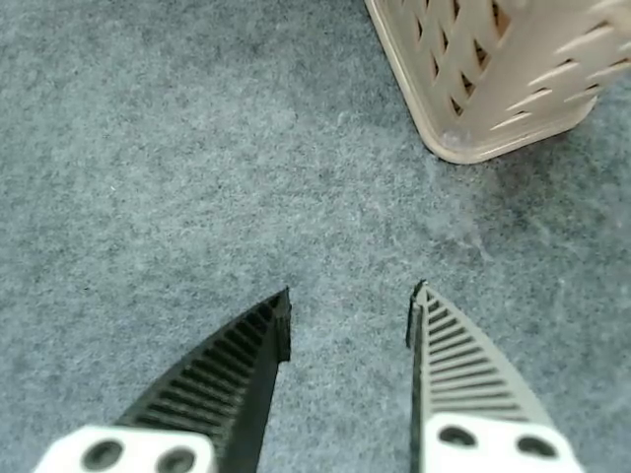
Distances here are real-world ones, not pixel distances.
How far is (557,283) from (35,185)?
0.700 ft

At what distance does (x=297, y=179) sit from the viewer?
180mm

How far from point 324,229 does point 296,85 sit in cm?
6.3

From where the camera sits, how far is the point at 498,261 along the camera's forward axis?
0.168 m

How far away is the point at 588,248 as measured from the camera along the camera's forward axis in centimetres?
16.6

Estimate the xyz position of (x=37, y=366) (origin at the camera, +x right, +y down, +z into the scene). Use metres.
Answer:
(-0.109, 0.051, 0.176)

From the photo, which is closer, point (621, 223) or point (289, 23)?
point (621, 223)

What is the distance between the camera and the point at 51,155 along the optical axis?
192 millimetres

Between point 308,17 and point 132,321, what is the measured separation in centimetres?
14.6

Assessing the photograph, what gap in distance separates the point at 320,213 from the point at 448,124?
2.26 inches

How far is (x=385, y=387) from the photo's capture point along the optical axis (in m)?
0.164

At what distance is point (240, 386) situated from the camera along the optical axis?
9.3 centimetres

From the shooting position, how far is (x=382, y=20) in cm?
18.2

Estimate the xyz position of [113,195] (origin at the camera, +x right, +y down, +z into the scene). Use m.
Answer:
(-0.083, -0.017, 0.186)

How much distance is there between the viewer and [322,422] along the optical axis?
164 mm

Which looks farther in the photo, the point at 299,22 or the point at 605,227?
the point at 299,22

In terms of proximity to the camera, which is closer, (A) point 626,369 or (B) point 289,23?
(A) point 626,369

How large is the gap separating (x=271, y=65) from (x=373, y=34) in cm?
4.5

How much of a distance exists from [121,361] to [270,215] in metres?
0.081

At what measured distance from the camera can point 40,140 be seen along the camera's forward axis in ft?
0.635

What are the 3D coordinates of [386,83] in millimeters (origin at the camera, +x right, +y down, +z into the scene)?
(30, -63, 184)
